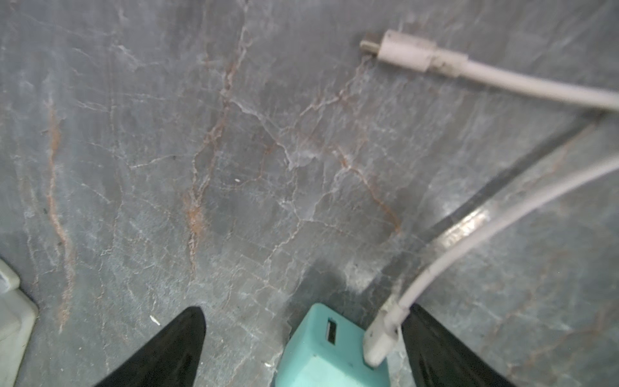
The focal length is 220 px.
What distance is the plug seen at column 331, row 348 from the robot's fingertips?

Approx. 0.7 inches.

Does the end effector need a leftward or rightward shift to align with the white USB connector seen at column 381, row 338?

Right.

